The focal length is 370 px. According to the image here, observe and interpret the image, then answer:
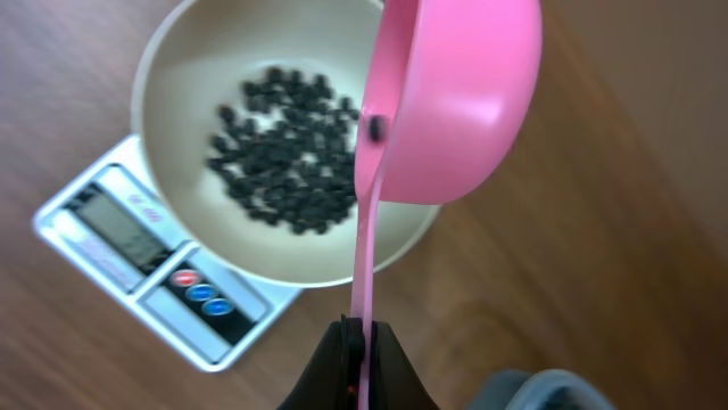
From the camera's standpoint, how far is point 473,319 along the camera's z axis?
0.340 m

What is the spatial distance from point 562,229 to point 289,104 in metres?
0.304

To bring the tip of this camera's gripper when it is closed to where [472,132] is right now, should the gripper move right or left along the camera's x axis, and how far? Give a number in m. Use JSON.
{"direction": "right", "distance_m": 0.030}

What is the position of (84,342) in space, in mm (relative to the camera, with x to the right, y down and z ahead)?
(-181, 90, 239)

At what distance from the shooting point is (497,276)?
0.351 metres

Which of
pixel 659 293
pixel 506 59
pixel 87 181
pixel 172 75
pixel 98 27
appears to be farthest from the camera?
pixel 659 293

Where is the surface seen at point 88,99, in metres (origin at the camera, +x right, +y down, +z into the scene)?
(-0.184, -0.071, 0.247)

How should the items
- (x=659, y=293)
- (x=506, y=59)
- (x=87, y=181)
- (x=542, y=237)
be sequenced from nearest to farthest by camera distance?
(x=506, y=59)
(x=87, y=181)
(x=542, y=237)
(x=659, y=293)

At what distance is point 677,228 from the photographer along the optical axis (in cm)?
44.0

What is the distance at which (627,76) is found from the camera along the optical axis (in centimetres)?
42.5

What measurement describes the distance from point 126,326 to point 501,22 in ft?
0.917

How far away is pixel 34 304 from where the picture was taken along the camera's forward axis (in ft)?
0.760

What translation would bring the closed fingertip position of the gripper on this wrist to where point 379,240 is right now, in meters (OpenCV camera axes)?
(0.012, -0.013, 0.129)

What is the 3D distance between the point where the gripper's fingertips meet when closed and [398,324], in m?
0.232

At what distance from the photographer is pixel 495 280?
350 mm

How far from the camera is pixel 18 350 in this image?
0.228 meters

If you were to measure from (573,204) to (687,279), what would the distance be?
0.201 m

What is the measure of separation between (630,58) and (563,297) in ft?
0.960

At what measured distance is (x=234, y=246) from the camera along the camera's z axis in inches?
8.05

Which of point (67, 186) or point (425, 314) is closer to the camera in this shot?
point (67, 186)

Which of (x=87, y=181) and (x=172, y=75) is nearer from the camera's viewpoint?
(x=172, y=75)

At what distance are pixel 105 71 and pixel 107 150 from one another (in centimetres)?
5.5

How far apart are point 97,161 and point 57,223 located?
4.8cm

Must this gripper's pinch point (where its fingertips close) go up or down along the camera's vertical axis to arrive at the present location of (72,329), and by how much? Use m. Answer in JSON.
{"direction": "down", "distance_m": 0.047}

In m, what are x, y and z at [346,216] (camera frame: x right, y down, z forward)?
(-0.010, 0.009, 0.258)

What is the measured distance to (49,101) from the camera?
0.240 m

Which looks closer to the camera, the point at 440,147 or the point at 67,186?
the point at 440,147
